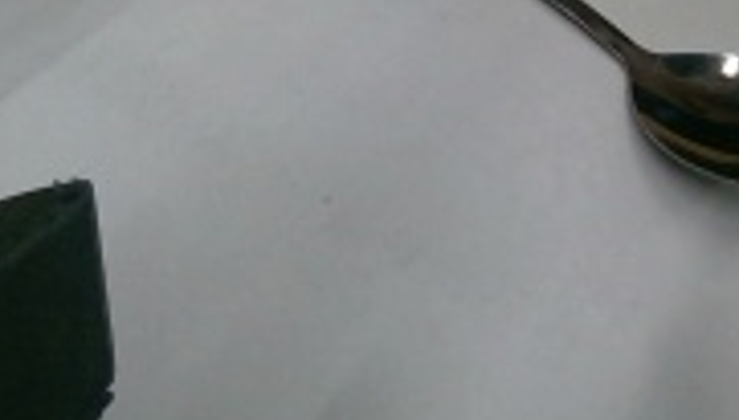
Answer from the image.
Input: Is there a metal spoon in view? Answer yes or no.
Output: yes
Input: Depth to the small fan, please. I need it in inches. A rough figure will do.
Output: small fan not found
